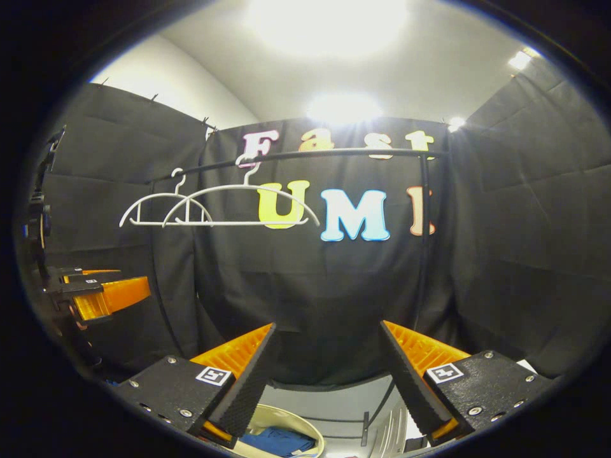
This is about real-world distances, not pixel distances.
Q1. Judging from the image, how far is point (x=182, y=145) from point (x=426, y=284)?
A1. around 182.2 centimeters

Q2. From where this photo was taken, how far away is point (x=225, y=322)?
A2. around 100.6 centimeters

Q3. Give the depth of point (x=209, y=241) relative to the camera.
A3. around 112.3 centimeters

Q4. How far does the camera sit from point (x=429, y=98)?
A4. around 189.8 centimeters

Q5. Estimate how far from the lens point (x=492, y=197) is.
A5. around 55.0 centimeters

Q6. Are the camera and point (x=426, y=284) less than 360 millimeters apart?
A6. nope

